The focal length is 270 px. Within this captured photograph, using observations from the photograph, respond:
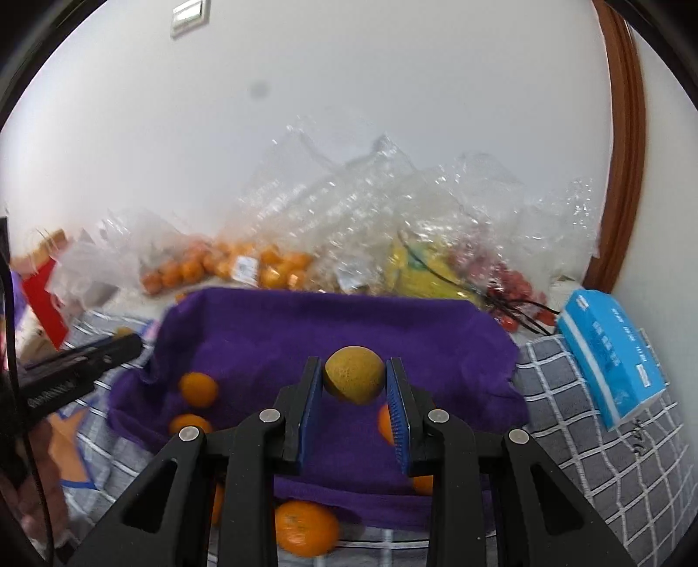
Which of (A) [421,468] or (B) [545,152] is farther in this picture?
(B) [545,152]

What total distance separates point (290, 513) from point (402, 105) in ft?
1.511

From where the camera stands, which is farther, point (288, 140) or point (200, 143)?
point (200, 143)

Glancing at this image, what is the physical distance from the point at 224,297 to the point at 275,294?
0.229 feet

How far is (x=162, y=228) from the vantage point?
1.063 ft

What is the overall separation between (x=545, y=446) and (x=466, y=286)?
20.5 centimetres

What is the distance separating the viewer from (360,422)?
20.2cm

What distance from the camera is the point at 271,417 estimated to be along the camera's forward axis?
0.074 metres

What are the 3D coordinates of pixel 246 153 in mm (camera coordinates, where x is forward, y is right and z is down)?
(364, -173, -232)

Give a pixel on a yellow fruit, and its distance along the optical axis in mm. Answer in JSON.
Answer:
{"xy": [354, 380], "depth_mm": 107}

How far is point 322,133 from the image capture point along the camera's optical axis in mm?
344

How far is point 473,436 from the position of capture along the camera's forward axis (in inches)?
2.53

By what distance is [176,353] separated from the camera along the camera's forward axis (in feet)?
0.796

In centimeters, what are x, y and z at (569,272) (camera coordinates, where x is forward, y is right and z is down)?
(39.2, 41.0, -4.7)

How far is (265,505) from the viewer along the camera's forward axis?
0.145 ft

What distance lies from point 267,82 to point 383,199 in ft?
0.874

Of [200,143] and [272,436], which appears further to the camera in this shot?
[200,143]

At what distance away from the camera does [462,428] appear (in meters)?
0.068
